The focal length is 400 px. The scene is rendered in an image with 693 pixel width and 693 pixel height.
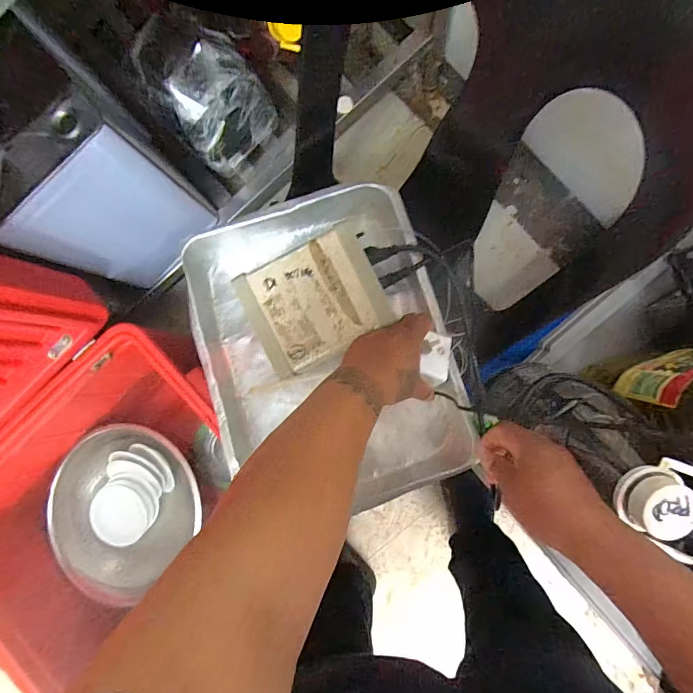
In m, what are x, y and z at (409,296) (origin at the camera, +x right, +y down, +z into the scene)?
(0.092, -0.073, 0.577)

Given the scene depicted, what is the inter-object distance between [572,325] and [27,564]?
3.720ft

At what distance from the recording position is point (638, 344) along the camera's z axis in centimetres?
60.2

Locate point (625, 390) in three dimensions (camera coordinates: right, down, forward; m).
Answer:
(0.333, 0.053, 0.474)

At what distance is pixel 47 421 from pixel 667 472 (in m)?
0.942

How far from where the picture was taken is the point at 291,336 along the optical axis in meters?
0.514

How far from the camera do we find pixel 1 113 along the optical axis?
0.535 m

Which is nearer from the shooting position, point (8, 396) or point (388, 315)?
point (388, 315)

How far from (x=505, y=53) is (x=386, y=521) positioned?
94.4cm

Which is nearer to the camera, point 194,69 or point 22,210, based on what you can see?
point 22,210

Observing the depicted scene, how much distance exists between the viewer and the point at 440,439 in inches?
22.39

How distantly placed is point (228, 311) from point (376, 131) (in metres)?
0.680

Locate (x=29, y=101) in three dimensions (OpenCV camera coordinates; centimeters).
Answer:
(-46.1, -35.5, 57.5)

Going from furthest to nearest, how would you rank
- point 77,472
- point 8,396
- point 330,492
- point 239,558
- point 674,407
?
1. point 77,472
2. point 8,396
3. point 674,407
4. point 330,492
5. point 239,558

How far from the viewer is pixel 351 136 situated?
38.33 inches

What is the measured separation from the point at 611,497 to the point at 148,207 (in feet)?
2.616

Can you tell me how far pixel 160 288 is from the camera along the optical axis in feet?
2.812

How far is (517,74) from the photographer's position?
1.519 feet

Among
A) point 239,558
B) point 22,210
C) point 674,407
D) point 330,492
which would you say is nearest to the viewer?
point 239,558

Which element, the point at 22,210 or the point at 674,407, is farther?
the point at 22,210

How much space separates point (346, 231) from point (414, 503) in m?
0.740

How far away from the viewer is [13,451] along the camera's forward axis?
2.402 feet

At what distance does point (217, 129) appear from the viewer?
0.743m
